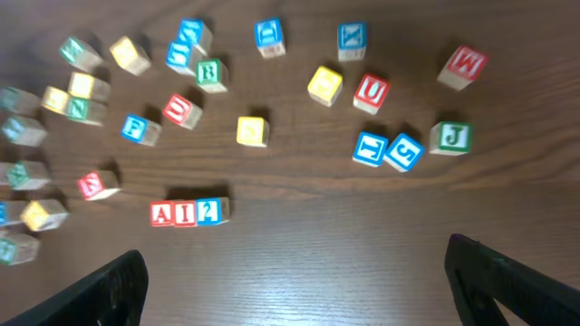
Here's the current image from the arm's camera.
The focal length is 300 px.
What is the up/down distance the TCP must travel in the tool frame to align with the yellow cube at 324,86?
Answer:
It's 11 mm up.
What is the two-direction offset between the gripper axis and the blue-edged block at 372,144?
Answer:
Move 89 mm to the right and 43 mm down.
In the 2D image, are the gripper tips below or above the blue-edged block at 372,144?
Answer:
The gripper tips appear below the blue-edged block at 372,144 in the 2D image.
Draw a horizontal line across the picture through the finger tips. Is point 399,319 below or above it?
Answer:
In the picture, point 399,319 is below the finger tips.
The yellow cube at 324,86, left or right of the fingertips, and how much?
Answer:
40 mm to the right, more or less.
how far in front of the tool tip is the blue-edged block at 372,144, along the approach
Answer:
Approx. 222 mm.
